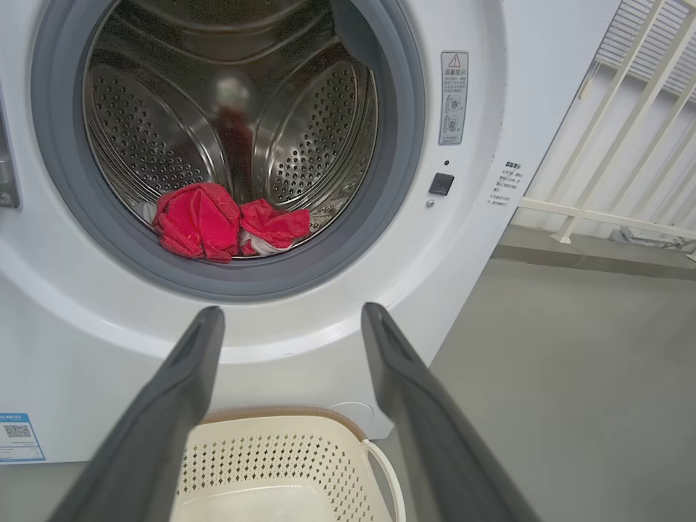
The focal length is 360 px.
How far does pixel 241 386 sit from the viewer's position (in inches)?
17.24

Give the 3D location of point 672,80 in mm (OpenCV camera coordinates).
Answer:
(1008, -564, 1164)

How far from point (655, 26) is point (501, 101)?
3.887 feet

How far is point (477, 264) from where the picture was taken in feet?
1.427

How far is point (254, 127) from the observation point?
0.544 meters

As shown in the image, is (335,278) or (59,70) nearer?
(59,70)

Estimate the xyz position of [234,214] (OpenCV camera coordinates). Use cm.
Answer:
(-13.2, -5.4, 40.2)

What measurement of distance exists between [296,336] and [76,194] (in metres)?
0.276

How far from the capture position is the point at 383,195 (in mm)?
367

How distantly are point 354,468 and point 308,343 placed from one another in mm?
178

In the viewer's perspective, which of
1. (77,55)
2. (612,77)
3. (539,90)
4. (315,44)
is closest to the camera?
(77,55)

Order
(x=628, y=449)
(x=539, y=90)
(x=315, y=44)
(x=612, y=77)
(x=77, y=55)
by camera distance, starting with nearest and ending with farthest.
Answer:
(x=77, y=55) → (x=539, y=90) → (x=315, y=44) → (x=628, y=449) → (x=612, y=77)

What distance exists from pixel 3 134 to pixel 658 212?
1.927m

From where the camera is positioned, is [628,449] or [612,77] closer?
[628,449]

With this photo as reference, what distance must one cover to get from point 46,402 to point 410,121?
0.501 metres

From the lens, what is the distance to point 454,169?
0.375 meters

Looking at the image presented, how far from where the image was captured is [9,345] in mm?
316

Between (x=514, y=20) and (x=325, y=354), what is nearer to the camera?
(x=514, y=20)

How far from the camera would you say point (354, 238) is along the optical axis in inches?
15.18

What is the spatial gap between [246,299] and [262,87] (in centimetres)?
32.6

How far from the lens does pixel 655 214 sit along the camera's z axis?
4.886 feet

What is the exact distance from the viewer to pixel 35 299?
0.983 ft

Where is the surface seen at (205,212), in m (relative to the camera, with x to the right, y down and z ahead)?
(-0.162, -0.056, 0.387)
